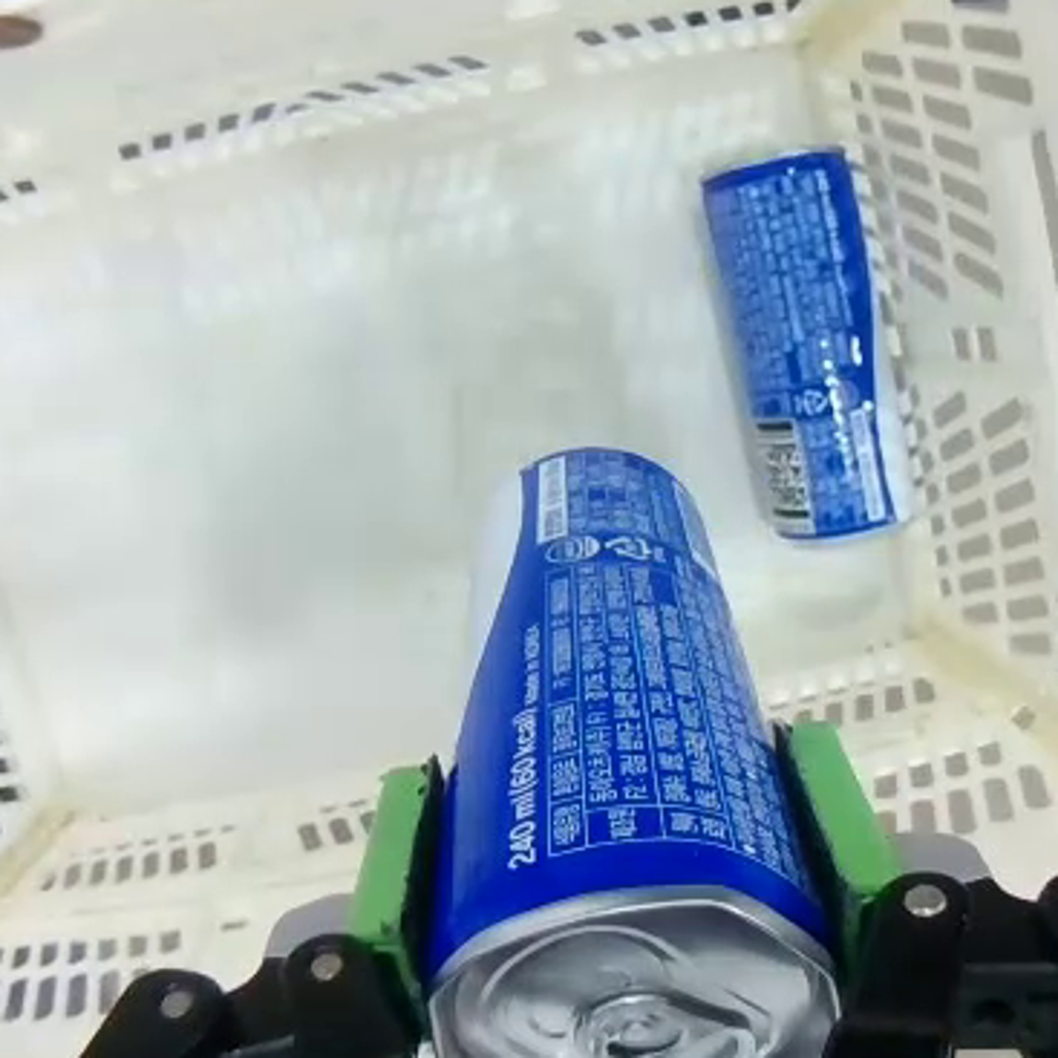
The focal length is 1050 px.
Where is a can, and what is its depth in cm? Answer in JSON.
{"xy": [632, 978], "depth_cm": 10.9}
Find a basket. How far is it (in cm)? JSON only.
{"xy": [134, 295], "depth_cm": 36.7}
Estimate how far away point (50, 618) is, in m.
0.38
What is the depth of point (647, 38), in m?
0.33
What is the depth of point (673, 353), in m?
0.39
